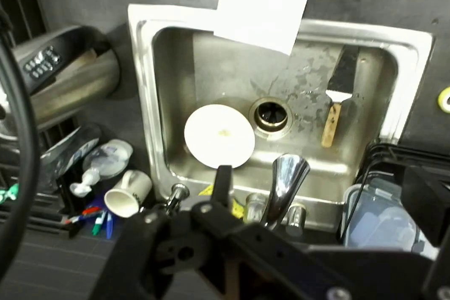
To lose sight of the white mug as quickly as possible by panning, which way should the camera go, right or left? right
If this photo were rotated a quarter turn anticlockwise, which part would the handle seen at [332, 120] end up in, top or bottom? top
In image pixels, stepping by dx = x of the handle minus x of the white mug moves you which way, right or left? right
